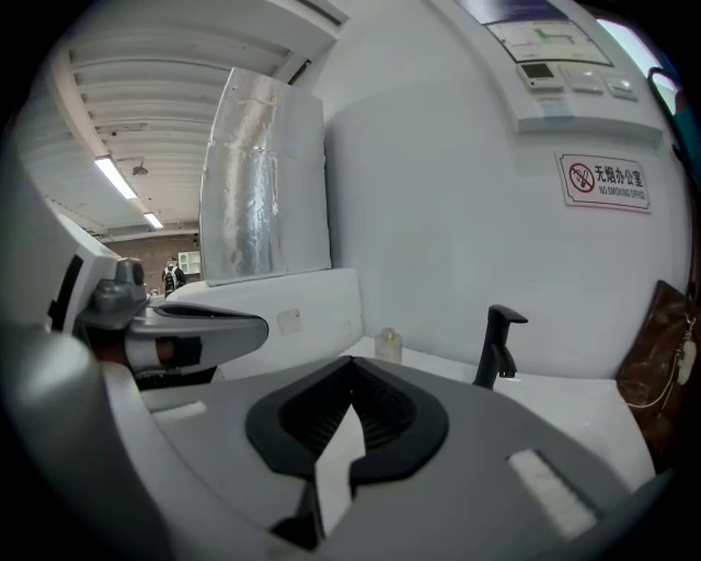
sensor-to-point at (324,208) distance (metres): 0.498
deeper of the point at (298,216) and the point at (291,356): point at (298,216)
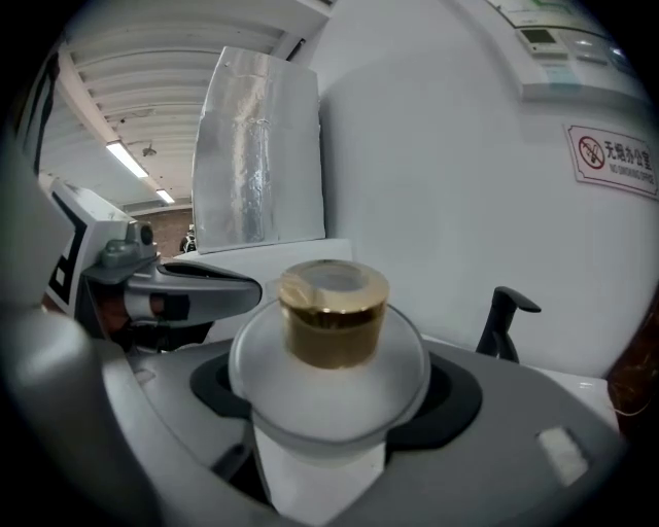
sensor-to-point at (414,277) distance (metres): 0.348
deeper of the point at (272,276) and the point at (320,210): point at (320,210)
